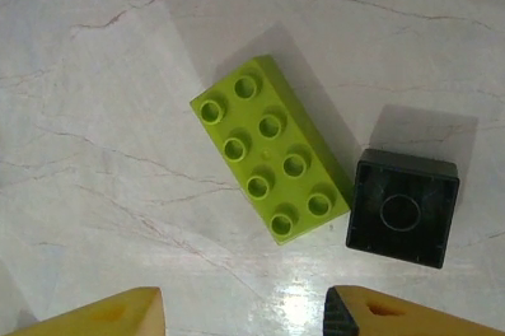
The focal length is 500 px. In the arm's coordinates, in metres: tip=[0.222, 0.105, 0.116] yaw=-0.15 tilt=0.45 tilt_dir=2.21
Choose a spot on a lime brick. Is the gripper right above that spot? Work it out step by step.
Lime brick: at (269, 147)
Spot straight below the gripper: (325, 189)
Offset right in the image ≈ -0.020 m
Offset up in the image ≈ 0.014 m
Image right, in the arm's axes = (cos(yaw), sin(yaw)) = (cos(-0.15), sin(-0.15)) = (0.989, -0.149)
Image up, in the arm's axes = (-sin(yaw), cos(yaw)) = (0.149, 0.989)
Move = offset right * image right + offset up * image up = -0.020 * (0.989, -0.149) + 0.014 * (0.149, 0.989) = (-0.018, 0.017) m
Goal = tip + move = (0.222, 0.105) + (-0.018, 0.017) = (0.204, 0.122) m
Distance to move = sqrt((-0.018)^2 + 0.017^2) = 0.025 m
Lined up (within 0.02 m)? 0.025 >= 0.02, so no
